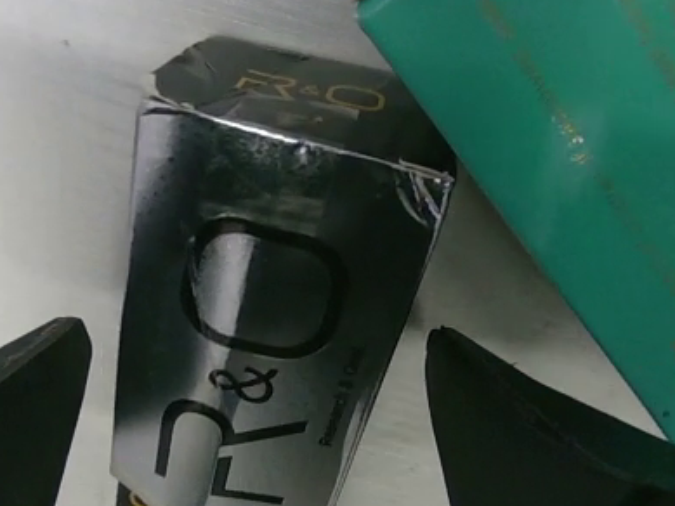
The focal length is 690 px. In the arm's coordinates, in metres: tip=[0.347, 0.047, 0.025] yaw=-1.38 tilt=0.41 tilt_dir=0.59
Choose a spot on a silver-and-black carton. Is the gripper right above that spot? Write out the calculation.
Silver-and-black carton: at (249, 428)
Going straight down, the gripper lands at: (254, 340)
Gap right in the image ≈ 0.006 m
Gap up in the image ≈ 0.003 m
Image right, in the arm's axes = (cos(yaw), sin(yaw)) = (cos(-1.38), sin(-1.38)) = (0.190, -0.982)
Image up, in the arm's axes = (-sin(yaw), cos(yaw)) = (0.982, 0.190)
Move = gap right × image right + gap up × image up = 0.006 × (0.190, -0.982) + 0.003 × (0.982, 0.190) = (0.004, -0.005) m
New position = tip + move = (0.347, 0.047) + (0.004, -0.005) = (0.351, 0.042) m
Distance to move = √(0.004² + (-0.005)²) = 0.006 m
Lined up (within 0.02 m)? 0.006 < 0.02, so yes
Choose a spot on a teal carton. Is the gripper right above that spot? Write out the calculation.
Teal carton: at (627, 134)
Going straight down, the gripper lands at: (254, 340)
Gap right in the image ≈ 0.054 m
Gap up in the image ≈ 0.062 m
Image right, in the arm's axes = (cos(yaw), sin(yaw)) = (cos(-1.38), sin(-1.38)) = (0.190, -0.982)
Image up, in the arm's axes = (-sin(yaw), cos(yaw)) = (0.982, 0.190)
Move = gap right × image right + gap up × image up = 0.054 × (0.190, -0.982) + 0.062 × (0.982, 0.190) = (0.071, -0.041) m
New position = tip + move = (0.347, 0.047) + (0.071, -0.041) = (0.418, 0.006) m
Distance to move = √(0.071² + (-0.041)²) = 0.082 m
Lined up (within 0.02 m)? 0.082 ≥ 0.02, so no
